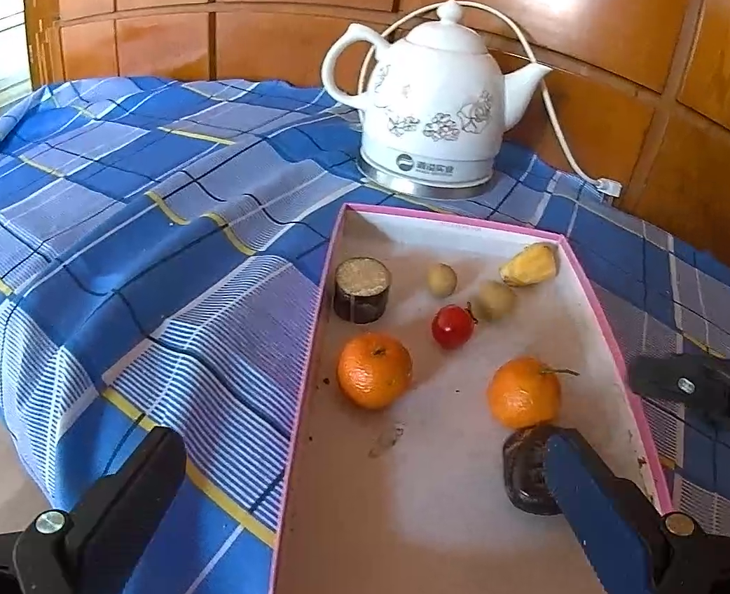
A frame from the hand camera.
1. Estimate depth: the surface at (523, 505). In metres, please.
0.178 metres
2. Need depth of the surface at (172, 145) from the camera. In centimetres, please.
48.6 centimetres
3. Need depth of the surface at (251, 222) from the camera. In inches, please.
13.9 inches
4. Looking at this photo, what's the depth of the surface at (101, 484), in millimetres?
73 millimetres
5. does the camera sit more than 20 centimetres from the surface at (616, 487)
No
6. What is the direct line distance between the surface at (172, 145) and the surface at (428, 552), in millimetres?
520 millimetres
